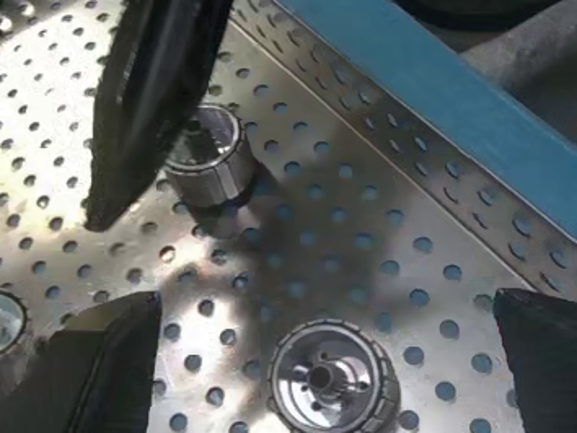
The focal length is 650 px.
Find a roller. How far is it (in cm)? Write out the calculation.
Position in the image: (333, 380)
Edges: (282, 421), (380, 348)
Size in pixels = sqrt((380 - 282)^2 + (421 - 348)^2) = 122 px
True size ≈ 3.8 cm
Depth = focal length * true size / size in pixels = 650 * 3.8 / 122 = 20.2 cm
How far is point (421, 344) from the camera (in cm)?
20.5
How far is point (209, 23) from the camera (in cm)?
16.2
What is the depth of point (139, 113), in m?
0.147
